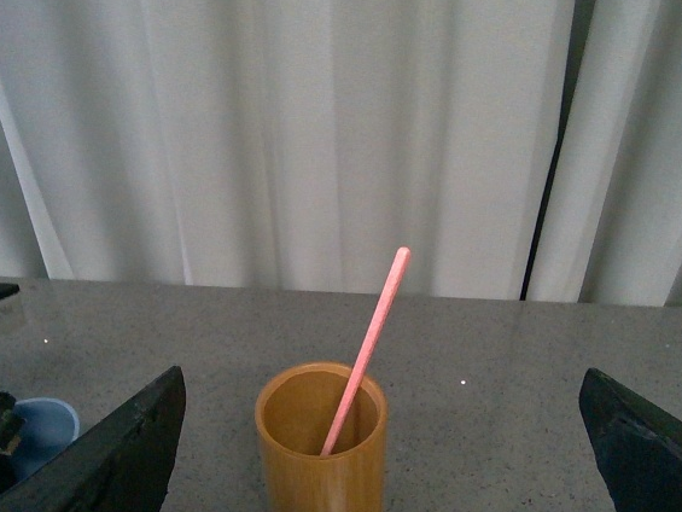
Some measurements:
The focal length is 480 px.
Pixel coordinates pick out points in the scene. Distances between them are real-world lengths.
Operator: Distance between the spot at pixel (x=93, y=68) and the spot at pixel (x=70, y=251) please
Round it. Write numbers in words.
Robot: Twenty-five centimetres
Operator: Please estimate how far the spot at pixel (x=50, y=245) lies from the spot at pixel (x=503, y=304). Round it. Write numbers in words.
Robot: Sixty-two centimetres
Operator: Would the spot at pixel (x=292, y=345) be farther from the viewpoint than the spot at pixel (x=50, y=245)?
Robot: No
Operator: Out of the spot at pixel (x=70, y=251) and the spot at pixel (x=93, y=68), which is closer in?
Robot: The spot at pixel (x=93, y=68)
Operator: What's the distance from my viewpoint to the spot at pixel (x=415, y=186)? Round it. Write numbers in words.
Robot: Fifty-nine centimetres
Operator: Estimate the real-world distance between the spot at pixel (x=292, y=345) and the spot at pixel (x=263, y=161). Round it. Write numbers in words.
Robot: Twenty-three centimetres
